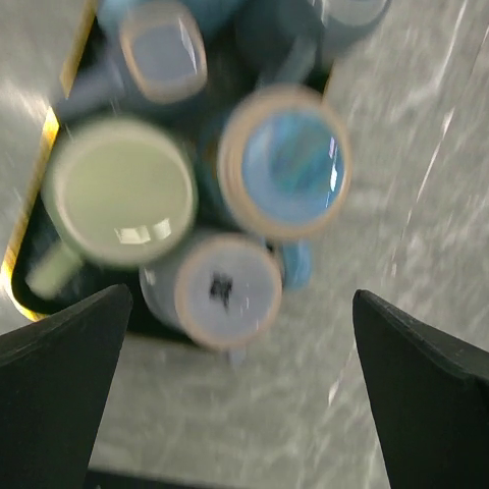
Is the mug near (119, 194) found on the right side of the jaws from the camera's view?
no

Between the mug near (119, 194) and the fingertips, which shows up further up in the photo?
the mug near (119, 194)

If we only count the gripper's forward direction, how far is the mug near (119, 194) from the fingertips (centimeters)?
about 7.4 centimeters

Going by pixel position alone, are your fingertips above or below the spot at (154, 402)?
above

